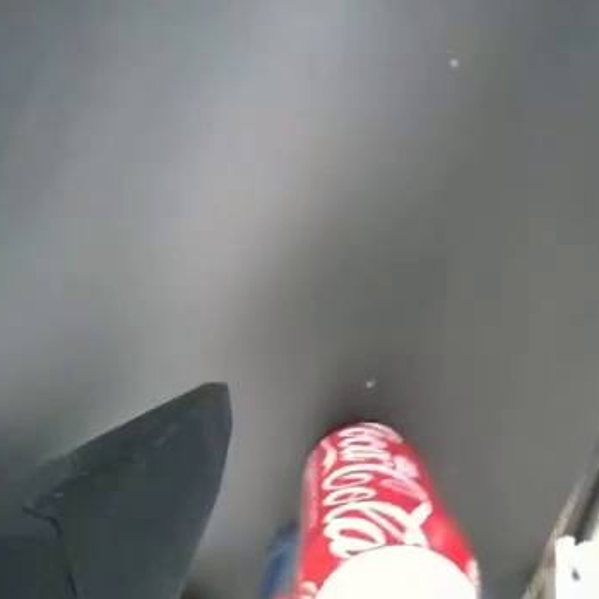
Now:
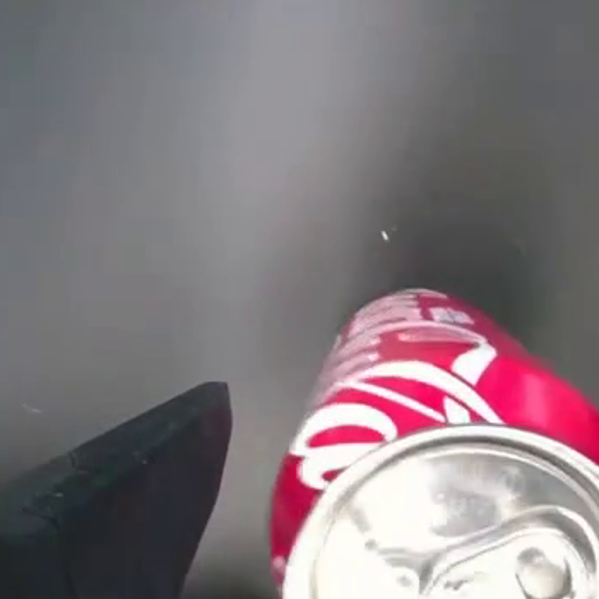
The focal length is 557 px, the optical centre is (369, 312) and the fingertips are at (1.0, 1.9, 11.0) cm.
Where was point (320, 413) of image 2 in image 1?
[336, 515]
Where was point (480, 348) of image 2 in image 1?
[424, 503]
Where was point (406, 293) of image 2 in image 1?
[376, 429]
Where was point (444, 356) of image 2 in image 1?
[406, 506]
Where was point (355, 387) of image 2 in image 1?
[356, 514]
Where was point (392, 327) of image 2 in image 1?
[373, 468]
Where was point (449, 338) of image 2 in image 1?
[408, 491]
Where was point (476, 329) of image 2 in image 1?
[421, 484]
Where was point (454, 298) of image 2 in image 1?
[406, 445]
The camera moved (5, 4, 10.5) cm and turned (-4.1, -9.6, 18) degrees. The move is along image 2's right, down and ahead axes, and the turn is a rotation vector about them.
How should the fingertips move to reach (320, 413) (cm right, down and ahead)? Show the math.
Match in image 1: (336, 515)
Lens distortion: small
Corrected for the turn = (336, 515) rotated by (4.1, 9.6, -18) degrees = (486, 460)
Parallax in x = 486 - 320 = 166 px
Pixels from centre = 486 - 369 = 117 px
Depth = (focal length × move right - pixels from centre × move ahead) / parallax = (557 × 5 - 117 × 10.5) / 166 = (2785 - 1228.5) / 166 = 1556.5 / 166 = 9.4 cm
Right of the camera = (x - centre x) × depth / focal length = (320 - 369) × 9.4 / 557 = -0.8 cm
Down from the camera = (y - centre y) × depth / focal length = (413 - 312) × 9.4 / 557 = 1.7 cm
From the fingertips = (right, down, depth) - fingertips = (-0.8, 1.7, 9.4) - (1.0, 1.9, 11.0) = (-1.8, -0.2, -1.6) cm
Would closing now pinch that exact spot? yes
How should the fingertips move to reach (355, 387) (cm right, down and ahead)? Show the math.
Match in image 1: (356, 514)
Lens distortion: small
Corrected for the turn = (356, 514) rotated by (4.1, 9.6, -18) degrees = (505, 454)
Parallax in x = 505 - 355 = 150 px
Pixels from centre = 505 - 369 = 136 px
Depth = (focal length × move right - pixels from centre × move ahead) / parallax = (557 × 5 - 136 × 10.5) / 150 = (2785 - 1428) / 150 = 1357 / 150 = 9.0 cm
Right of the camera = (x - centre x) × depth / focal length = (355 - 369) × 9.0 / 557 = -0.2 cm
Down from the camera = (y - centre y) × depth / focal length = (387 - 312) × 9.0 / 557 = 1.2 cm
From the fingertips = (right, down, depth) - fingertips = (-0.2, 1.2, 9.0) - (1.0, 1.9, 11.0) = (-1.2, -0.7, -2.0) cm
Would closing now pinch that exact spot? maybe
